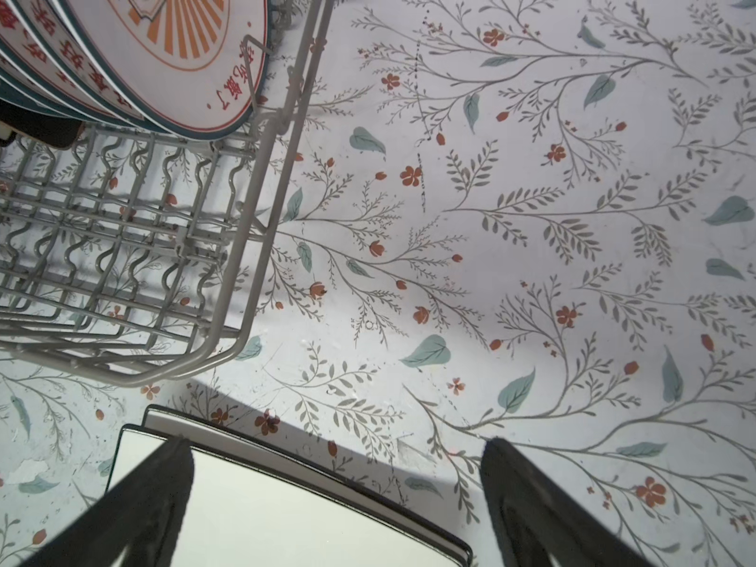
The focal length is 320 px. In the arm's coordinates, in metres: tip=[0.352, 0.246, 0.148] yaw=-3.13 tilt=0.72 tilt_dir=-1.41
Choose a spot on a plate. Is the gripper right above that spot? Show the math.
Plate: at (163, 48)
Spot straight below the gripper: (359, 401)
Error right in the image ≈ -0.112 m
Error up in the image ≈ 0.200 m
Image right, in the arm's axes = (cos(yaw), sin(yaw)) = (cos(-3.13), sin(-3.13)) = (-1.000, -0.012)
Image up, in the arm's axes = (-sin(yaw), cos(yaw)) = (0.012, -1.000)
Move = error right × image right + error up × image up = -0.112 × (-1.000, -0.012) + 0.200 × (0.012, -1.000) = (0.114, -0.199) m
Target = tip + move = (0.352, 0.246) + (0.114, -0.199) = (0.466, 0.047) m
Length of the move = √(0.114² + (-0.199)²) = 0.229 m
Lined up (within 0.02 m)? 0.229 ≥ 0.02, so no
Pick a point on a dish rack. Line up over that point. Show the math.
Dish rack: at (55, 258)
Spot straight below the gripper: (359, 401)
Error right in the image ≈ -0.250 m
Error up in the image ≈ 0.103 m
Image right, in the arm's axes = (cos(yaw), sin(yaw)) = (cos(-3.13), sin(-3.13)) = (-1.000, -0.012)
Image up, in the arm's axes = (-sin(yaw), cos(yaw)) = (0.012, -1.000)
Move = error right × image right + error up × image up = -0.250 × (-1.000, -0.012) + 0.103 × (0.012, -1.000) = (0.251, -0.100) m
Target = tip + move = (0.352, 0.246) + (0.251, -0.100) = (0.603, 0.146) m
Length of the move = √(0.251² + (-0.100)²) = 0.270 m
Already lined up (within 0.02 m)? 0.270 ≥ 0.02, so no
